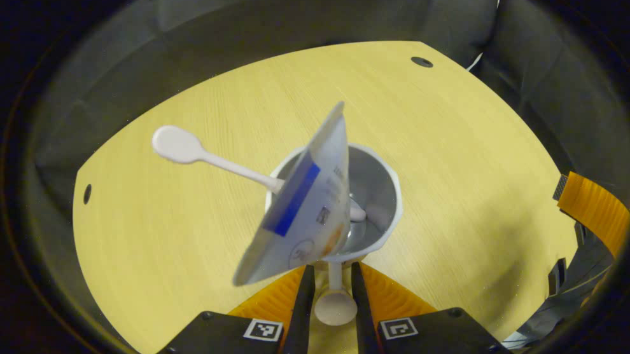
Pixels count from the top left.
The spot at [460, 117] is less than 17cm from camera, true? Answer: no
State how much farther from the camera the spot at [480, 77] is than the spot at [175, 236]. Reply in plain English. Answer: Close to 29.9cm.
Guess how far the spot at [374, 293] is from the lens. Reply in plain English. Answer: Roughly 9.5cm.
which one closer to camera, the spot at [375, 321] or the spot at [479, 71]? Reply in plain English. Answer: I'd say the spot at [375, 321].
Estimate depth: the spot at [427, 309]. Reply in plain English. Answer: The spot at [427, 309] sits about 7.0cm away.
